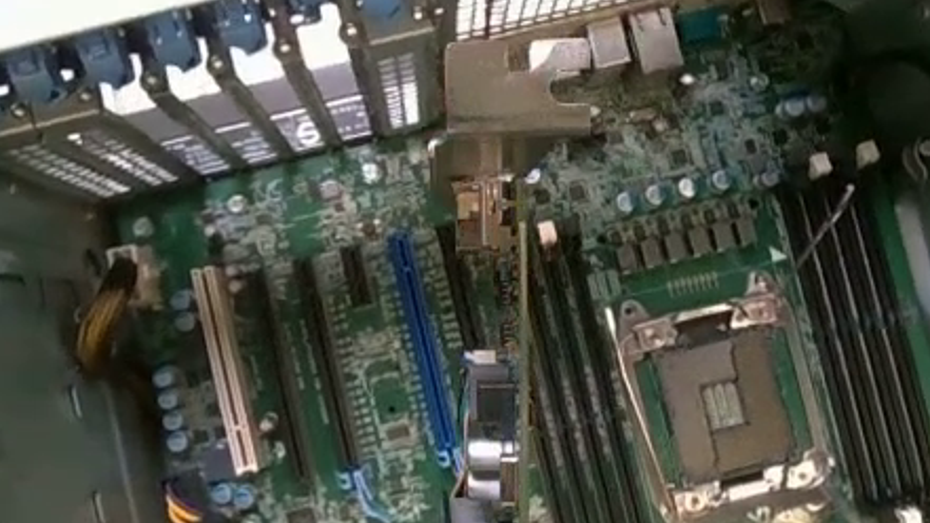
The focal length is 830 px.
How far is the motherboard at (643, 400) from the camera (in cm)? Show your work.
True size: about 31.5 cm
Endpoints: (172, 509), (926, 336)
Apparent size = sqrt((926 - 172)^2 + (509 - 336)^2) = 774 px
Depth = focal length * true size / apparent size = 830 * 31.5 / 774 = 33.8 cm
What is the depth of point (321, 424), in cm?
34.8
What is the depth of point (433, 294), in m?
0.350
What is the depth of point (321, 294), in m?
0.351
